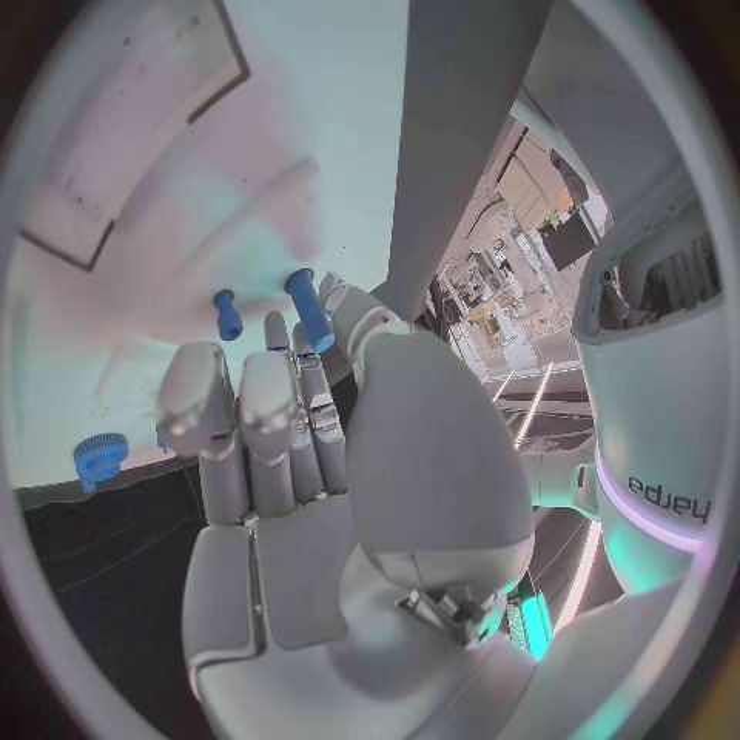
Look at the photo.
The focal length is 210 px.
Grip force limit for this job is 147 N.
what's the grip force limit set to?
147 N
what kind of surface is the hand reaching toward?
It's a smooth, pale whitish panel with a few small dark specks on it.
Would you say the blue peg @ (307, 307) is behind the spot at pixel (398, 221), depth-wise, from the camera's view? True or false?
false
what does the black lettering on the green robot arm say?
It says "harpa", though the arm it's on is whitish-grey rather than green.
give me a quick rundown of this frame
A fisheye wrist view of a grey multi-fingered robot hand at a pale panel with blue parts sticking out, with a branded robot body and a cluttered workspace off to the right.
